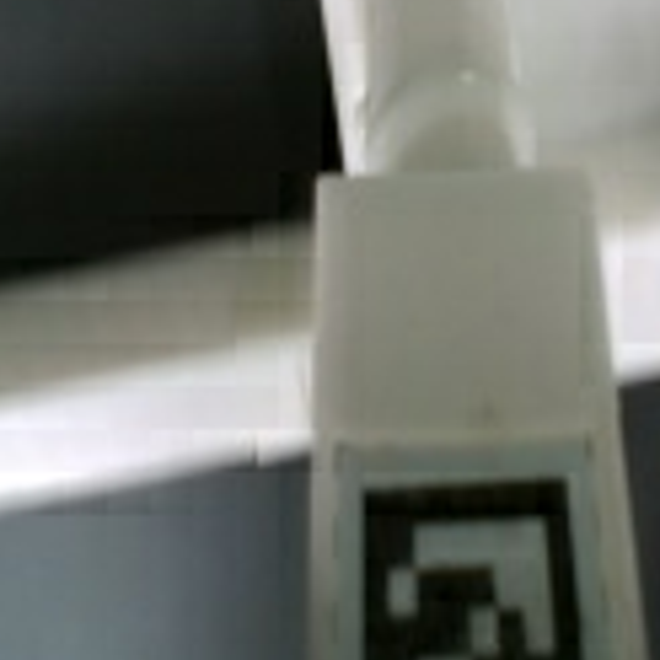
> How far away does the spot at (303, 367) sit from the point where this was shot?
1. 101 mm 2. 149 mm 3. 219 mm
3. 219 mm
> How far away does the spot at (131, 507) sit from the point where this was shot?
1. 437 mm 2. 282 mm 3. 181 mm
2. 282 mm
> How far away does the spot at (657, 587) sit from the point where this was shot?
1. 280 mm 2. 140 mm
1. 280 mm
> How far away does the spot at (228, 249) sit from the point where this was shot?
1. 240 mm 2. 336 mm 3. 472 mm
1. 240 mm
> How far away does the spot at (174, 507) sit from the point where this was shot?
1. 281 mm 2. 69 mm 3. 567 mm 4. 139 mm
1. 281 mm
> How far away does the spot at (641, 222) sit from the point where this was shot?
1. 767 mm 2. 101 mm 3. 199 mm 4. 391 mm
3. 199 mm
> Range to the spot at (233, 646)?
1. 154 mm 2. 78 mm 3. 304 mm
3. 304 mm
